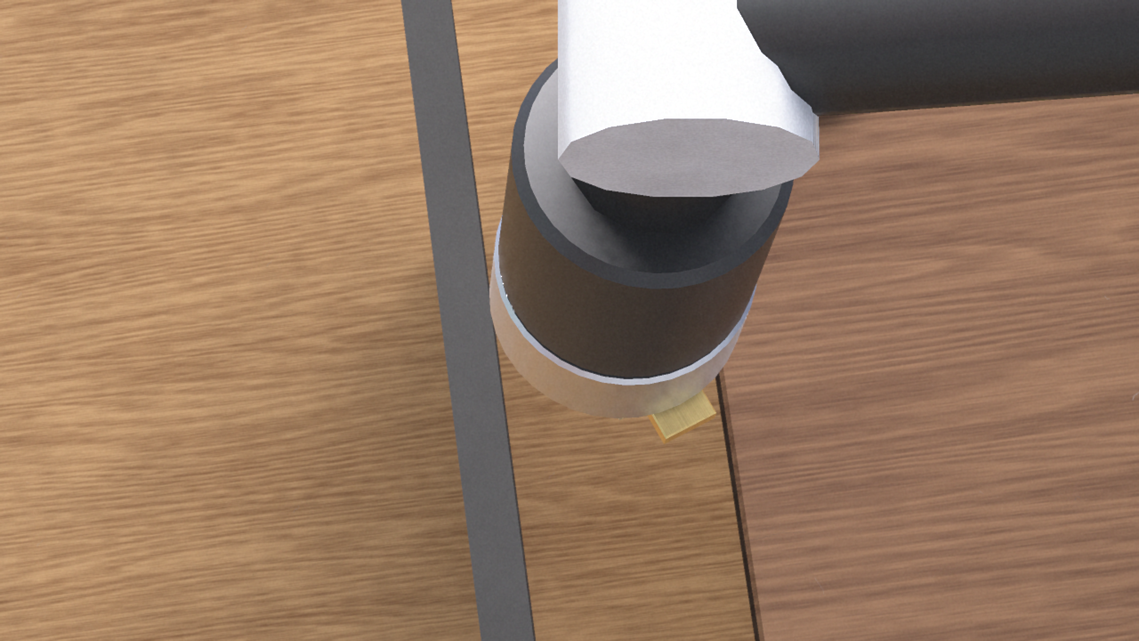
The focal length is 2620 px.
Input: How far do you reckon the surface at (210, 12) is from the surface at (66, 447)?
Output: 0.34m
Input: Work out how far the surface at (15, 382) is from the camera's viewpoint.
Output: 1.86m
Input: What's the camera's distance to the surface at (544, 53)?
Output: 1.92m
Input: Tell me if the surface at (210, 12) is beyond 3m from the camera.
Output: No
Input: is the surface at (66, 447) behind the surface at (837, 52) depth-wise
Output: Yes
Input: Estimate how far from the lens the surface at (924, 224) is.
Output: 1.18m
